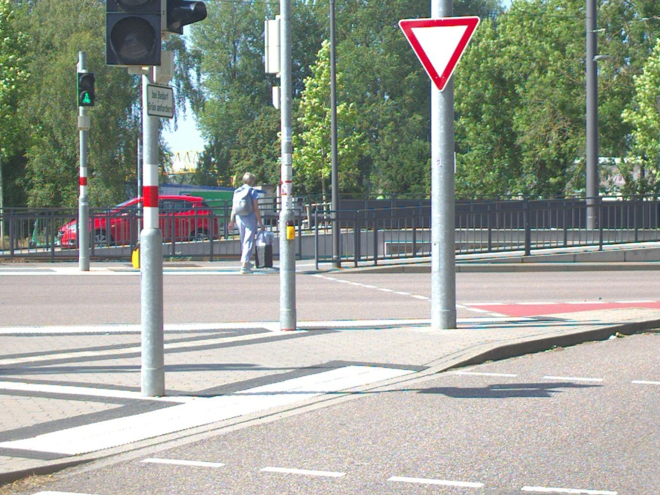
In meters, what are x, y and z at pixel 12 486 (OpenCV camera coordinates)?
(-1.58, 1.18, 8.55)

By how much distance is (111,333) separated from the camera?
55.7 feet

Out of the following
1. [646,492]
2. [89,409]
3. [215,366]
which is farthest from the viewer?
[215,366]

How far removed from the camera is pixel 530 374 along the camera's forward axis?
13802 mm

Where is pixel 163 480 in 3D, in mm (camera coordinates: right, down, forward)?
(-859, 1198, 8825)

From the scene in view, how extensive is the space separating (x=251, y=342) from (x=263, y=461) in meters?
6.46

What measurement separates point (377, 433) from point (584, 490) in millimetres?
2066

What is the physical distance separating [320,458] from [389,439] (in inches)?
33.9

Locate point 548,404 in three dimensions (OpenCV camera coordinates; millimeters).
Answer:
(1560, 1113, 12109)

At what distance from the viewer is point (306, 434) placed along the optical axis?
1043 centimetres

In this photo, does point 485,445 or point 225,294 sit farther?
point 225,294

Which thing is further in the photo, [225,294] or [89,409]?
[225,294]

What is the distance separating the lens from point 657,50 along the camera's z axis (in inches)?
3080

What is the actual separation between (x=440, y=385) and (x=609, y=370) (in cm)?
185

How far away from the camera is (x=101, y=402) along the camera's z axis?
12002 mm

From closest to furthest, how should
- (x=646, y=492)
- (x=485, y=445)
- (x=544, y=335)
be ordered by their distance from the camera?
(x=646, y=492)
(x=485, y=445)
(x=544, y=335)

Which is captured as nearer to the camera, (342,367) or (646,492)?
(646,492)

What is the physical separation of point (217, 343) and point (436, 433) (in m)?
5.68

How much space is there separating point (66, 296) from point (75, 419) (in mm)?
10452

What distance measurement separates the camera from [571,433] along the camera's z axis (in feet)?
35.1

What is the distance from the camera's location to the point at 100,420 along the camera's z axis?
36.5 ft

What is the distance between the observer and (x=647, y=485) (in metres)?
9.00

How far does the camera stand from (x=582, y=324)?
17.6 meters
